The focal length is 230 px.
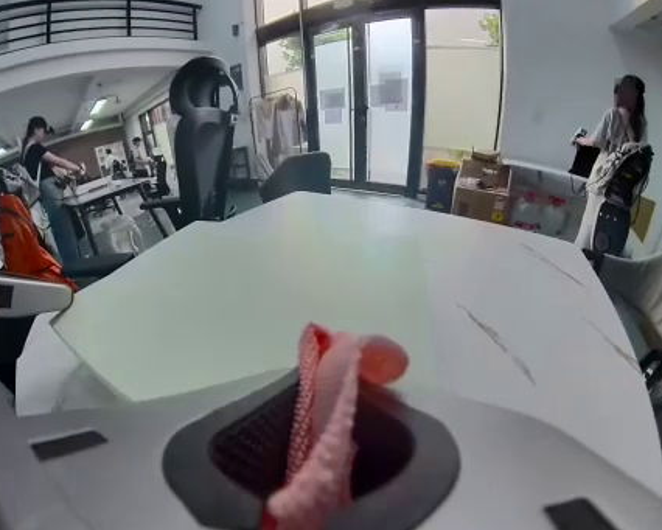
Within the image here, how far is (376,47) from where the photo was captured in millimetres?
2310

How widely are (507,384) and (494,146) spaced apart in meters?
3.15

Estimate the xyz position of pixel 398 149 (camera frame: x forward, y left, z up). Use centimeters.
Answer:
(290.2, -92.4, 153.5)

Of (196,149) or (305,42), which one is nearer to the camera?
(196,149)

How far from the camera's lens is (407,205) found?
2.88 meters

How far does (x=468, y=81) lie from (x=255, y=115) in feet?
10.01

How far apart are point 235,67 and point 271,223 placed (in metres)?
4.25

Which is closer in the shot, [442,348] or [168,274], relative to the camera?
[442,348]

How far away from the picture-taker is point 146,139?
4.09m

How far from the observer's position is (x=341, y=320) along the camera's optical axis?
9.23 inches

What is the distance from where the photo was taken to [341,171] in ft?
11.27

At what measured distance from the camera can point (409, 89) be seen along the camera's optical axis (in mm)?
2436

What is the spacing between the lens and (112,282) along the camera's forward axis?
28.9 centimetres

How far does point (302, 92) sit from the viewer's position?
3.02 meters

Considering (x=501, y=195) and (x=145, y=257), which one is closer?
(x=145, y=257)

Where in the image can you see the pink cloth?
[325,431]

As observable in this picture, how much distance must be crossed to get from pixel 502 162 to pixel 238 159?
3951 mm

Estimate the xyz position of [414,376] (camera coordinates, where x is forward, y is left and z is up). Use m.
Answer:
(0.177, -0.068, -0.091)
